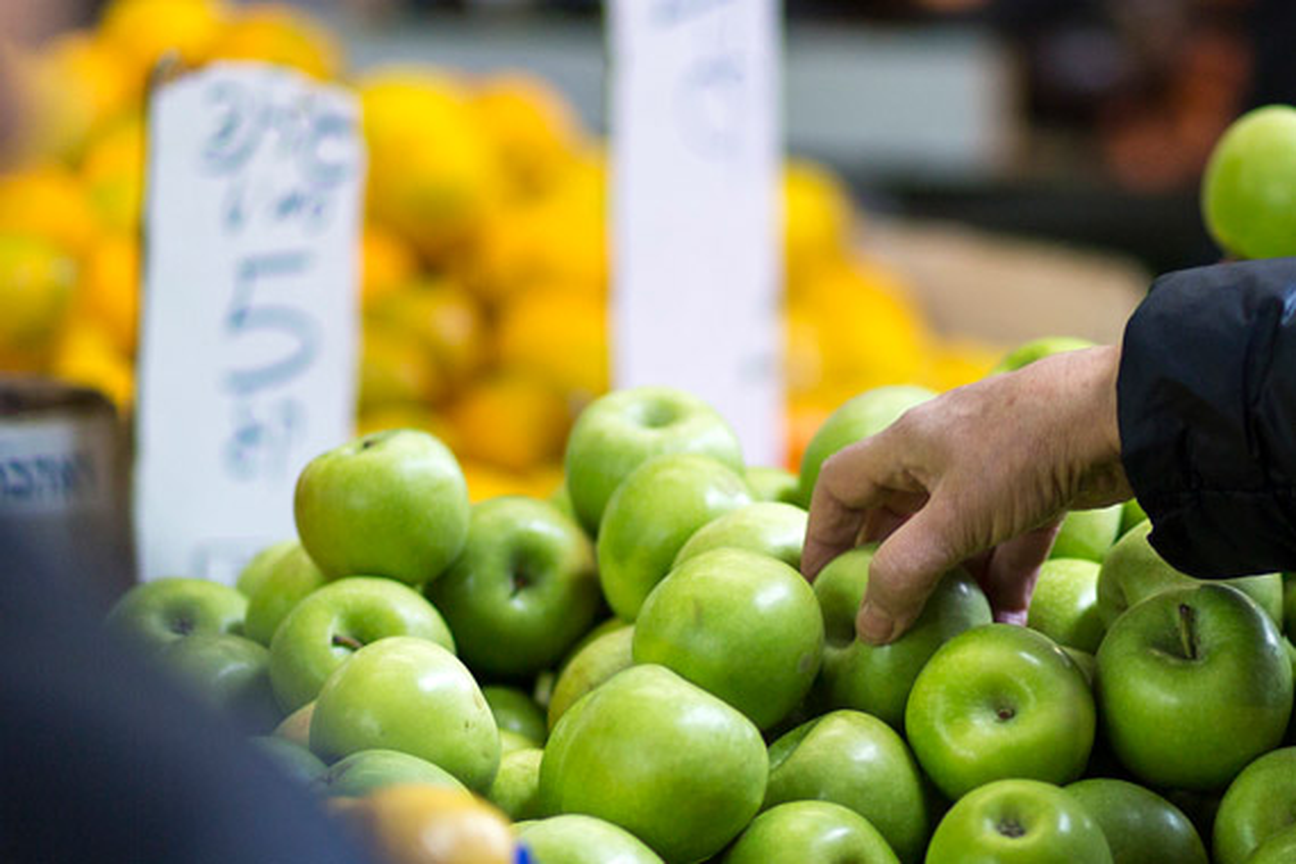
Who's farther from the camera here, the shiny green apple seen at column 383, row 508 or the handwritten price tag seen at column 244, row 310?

the handwritten price tag

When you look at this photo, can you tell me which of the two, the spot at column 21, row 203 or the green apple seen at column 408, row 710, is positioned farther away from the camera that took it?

the spot at column 21, row 203

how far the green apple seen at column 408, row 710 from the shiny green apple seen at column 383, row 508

approximately 0.14 m

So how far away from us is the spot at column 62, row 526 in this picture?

approximately 1.24 m

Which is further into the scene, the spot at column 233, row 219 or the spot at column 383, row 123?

the spot at column 383, row 123

